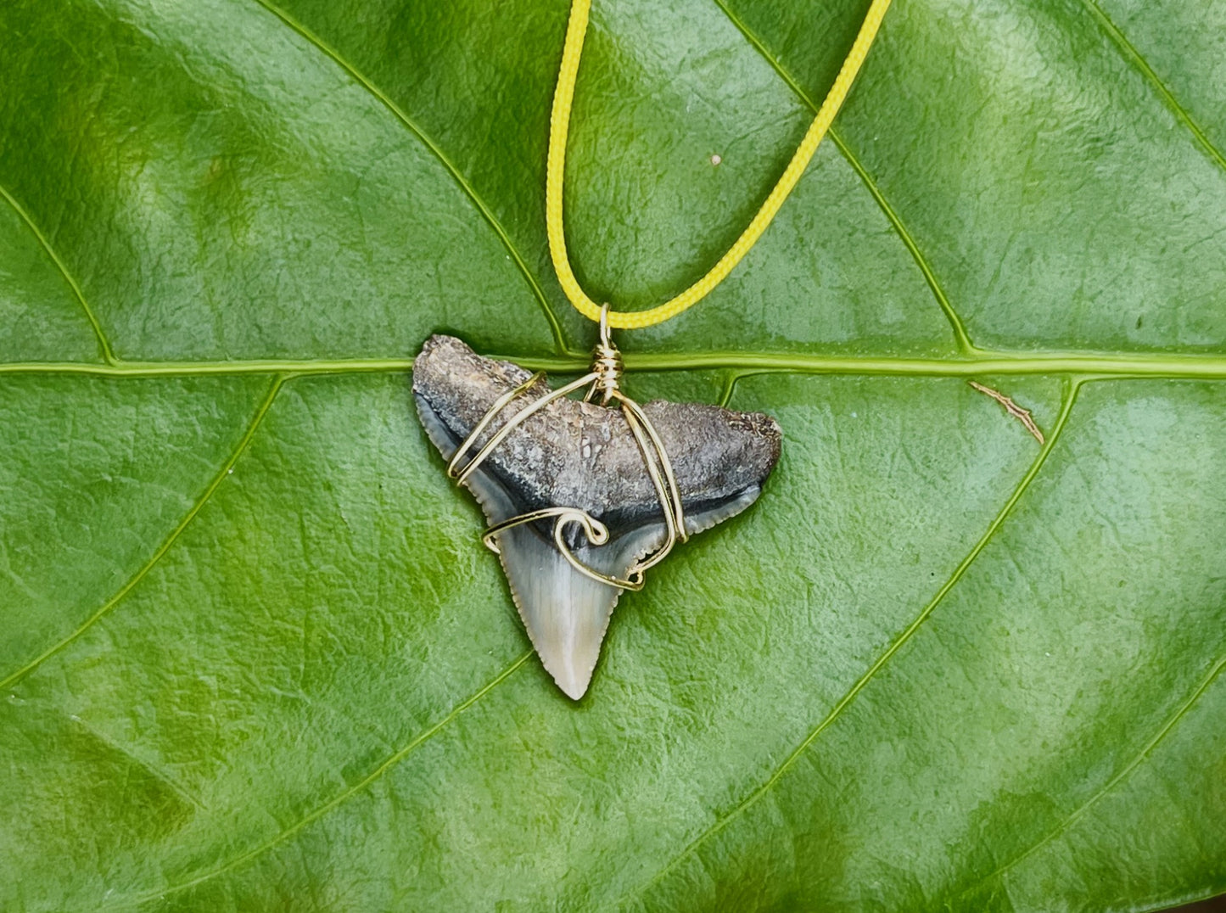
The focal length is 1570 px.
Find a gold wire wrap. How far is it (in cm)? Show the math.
Pixel: (575, 515)
Edges: (526, 380), (653, 566)
Size in pixels = √((653 − 526)² + (566 − 380)²) = 225 px
Physical size ≈ 2.2 cm
Depth = focal length × physical size ÷ size in pixels = 1570 × 2.2 ÷ 225 = 15.4 cm
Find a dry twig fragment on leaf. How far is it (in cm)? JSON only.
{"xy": [1011, 410], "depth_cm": 15.8}
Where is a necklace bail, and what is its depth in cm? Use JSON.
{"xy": [606, 361], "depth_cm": 15.2}
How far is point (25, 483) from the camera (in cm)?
15.2
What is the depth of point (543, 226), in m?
0.155
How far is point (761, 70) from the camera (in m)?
0.155
